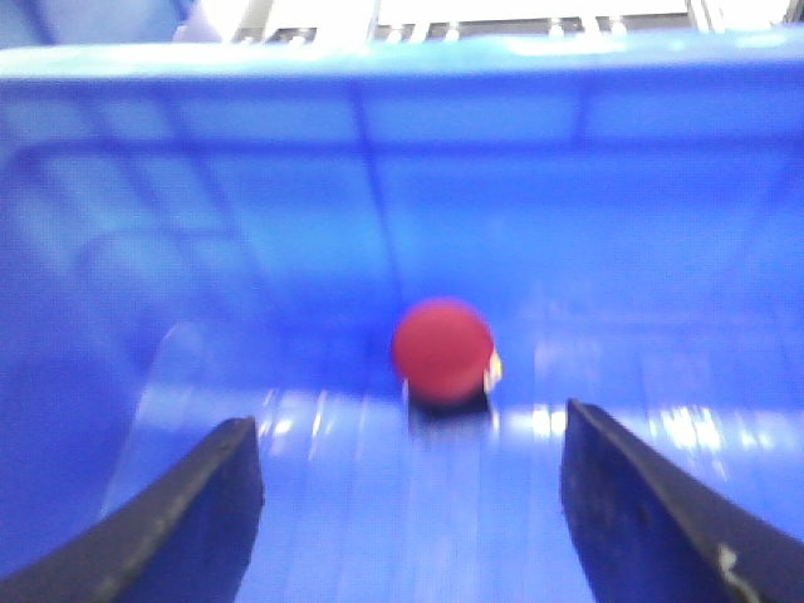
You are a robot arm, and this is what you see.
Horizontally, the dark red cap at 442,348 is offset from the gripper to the right.
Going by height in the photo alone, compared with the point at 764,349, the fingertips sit lower.
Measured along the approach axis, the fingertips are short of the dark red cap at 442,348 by 0.100 m.
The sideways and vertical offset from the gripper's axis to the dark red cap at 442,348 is 0.014 m right and 0.027 m down.
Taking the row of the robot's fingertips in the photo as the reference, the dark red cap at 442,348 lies above it.
